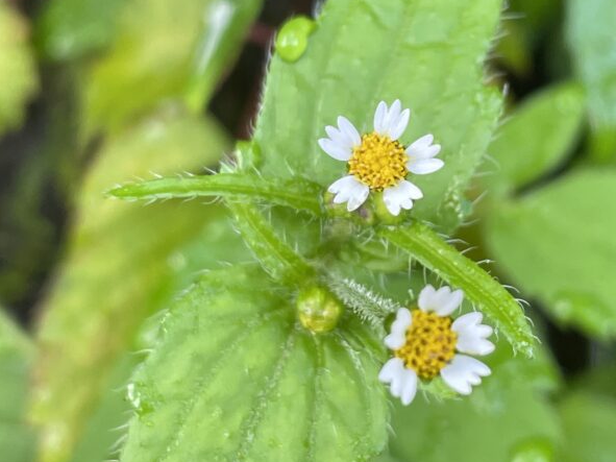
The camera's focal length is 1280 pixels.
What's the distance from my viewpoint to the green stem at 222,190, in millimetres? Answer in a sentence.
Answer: Seen from the camera, the green stem at 222,190 lies at a depth of 63 mm.
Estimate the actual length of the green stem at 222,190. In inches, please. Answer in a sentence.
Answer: End to end, the green stem at 222,190 spans about 0.4 in.
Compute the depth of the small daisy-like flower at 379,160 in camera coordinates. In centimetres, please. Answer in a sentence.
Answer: The camera sees the small daisy-like flower at 379,160 at a depth of 6.8 cm.
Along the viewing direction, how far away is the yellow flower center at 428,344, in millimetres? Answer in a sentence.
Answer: The distance between the lens and the yellow flower center at 428,344 is 70 mm.
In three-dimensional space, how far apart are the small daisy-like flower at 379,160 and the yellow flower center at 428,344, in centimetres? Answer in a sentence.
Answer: Measured in 3D, the distance from the small daisy-like flower at 379,160 to the yellow flower center at 428,344 is 1.1 cm.
